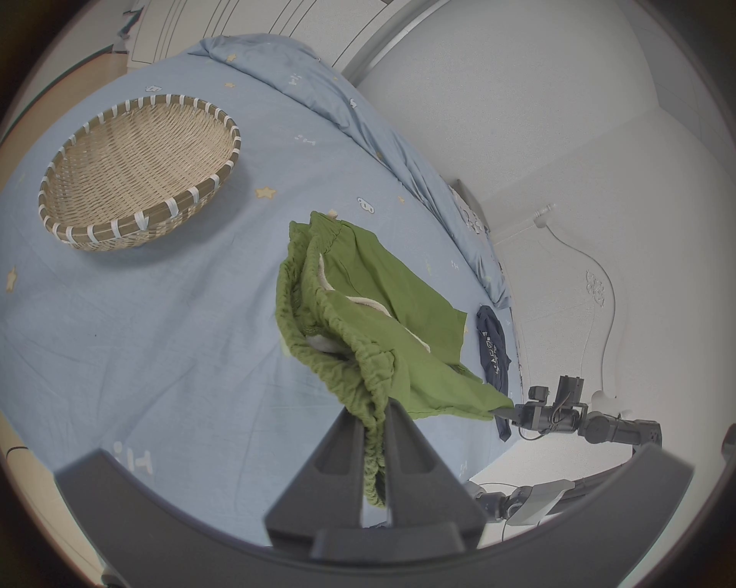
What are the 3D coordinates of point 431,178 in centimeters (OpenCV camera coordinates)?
(23.2, -42.6, 64.8)

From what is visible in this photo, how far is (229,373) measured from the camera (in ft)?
0.593

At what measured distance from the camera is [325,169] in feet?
1.313

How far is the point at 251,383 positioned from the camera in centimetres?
19.3

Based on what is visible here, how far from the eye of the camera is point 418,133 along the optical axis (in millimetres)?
1262

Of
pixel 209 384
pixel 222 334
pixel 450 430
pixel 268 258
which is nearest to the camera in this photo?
pixel 209 384

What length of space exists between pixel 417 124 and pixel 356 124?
1.098 meters

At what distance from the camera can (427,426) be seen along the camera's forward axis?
0.340 metres

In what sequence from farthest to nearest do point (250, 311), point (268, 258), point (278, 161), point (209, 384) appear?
point (278, 161) > point (268, 258) > point (250, 311) > point (209, 384)

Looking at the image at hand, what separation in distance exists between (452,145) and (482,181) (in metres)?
0.450

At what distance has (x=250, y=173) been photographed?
272mm

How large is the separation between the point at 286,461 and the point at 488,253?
97.6cm

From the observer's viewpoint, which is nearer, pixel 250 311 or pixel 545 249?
pixel 250 311

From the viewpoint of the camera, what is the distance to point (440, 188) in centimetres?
66.8

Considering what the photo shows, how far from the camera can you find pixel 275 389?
20.7 centimetres

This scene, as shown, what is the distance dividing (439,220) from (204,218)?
73.5 cm

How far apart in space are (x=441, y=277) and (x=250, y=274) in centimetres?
50.3

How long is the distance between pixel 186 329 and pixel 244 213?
0.578 ft

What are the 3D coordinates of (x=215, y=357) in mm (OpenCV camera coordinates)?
(-165, 68, 177)

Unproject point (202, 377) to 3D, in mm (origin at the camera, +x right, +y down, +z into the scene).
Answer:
(-173, 87, 162)

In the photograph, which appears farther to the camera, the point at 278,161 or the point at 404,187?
the point at 404,187

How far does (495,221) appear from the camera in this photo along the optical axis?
1490mm
